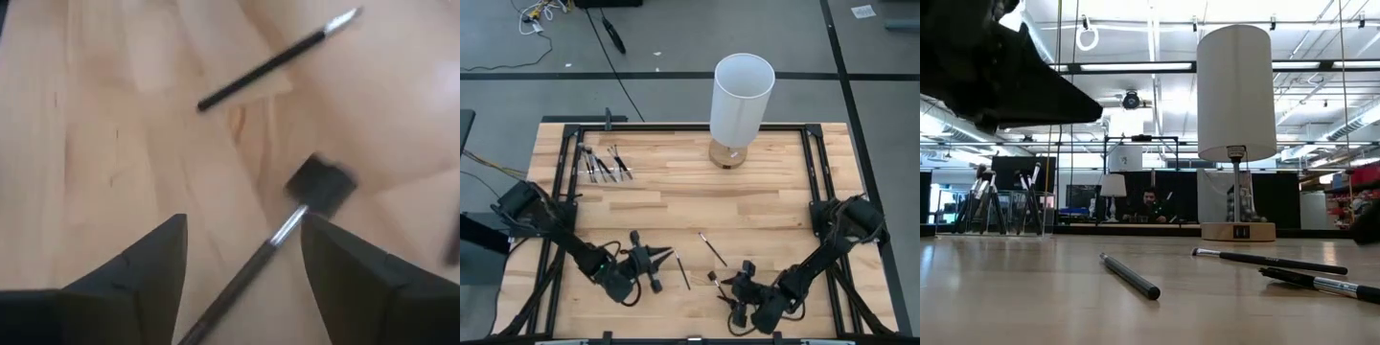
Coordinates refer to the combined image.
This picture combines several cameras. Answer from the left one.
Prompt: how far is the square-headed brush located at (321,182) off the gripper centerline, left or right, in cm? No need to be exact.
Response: Right 4 centimeters

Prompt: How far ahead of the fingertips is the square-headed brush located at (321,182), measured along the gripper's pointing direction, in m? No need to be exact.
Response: 0.03 meters

